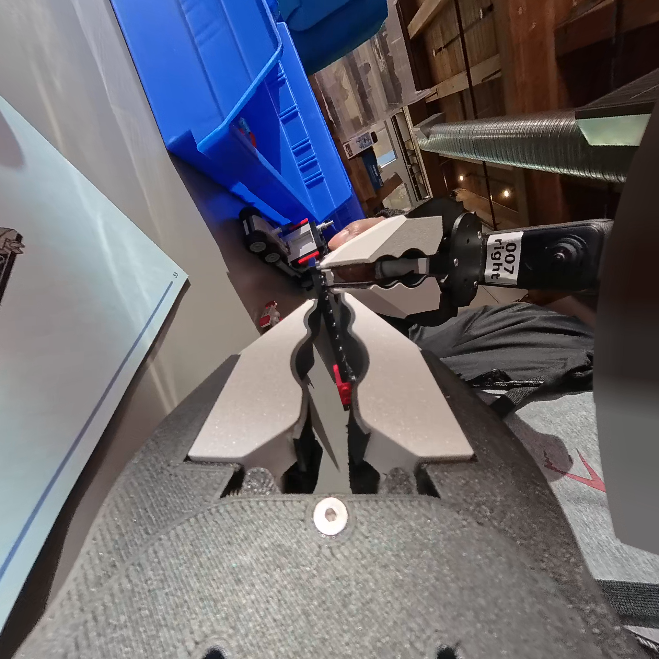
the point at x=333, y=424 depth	0.289 m
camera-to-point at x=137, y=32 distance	0.192 m
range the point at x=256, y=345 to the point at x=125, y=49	0.253 m
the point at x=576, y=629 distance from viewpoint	0.039 m
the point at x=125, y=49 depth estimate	0.195 m
